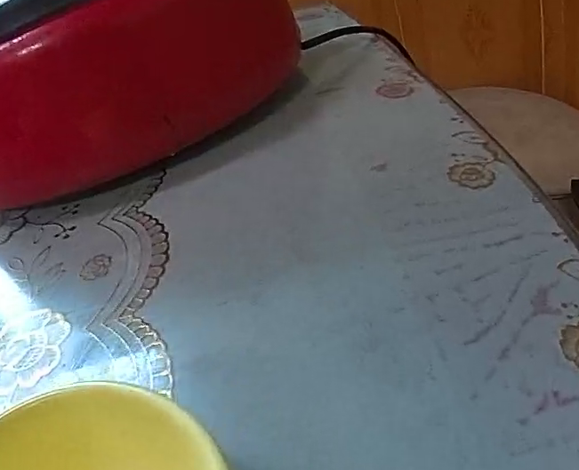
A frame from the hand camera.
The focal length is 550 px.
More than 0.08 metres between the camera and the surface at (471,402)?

yes

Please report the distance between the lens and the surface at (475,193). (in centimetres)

Estimated at 28.1 centimetres.

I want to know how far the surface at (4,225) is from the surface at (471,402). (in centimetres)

~33.5 centimetres

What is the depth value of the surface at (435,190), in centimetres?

It's 28.8 centimetres away.

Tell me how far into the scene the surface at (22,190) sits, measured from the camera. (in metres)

0.349 metres from the camera.

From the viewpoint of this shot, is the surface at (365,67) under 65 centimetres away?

yes

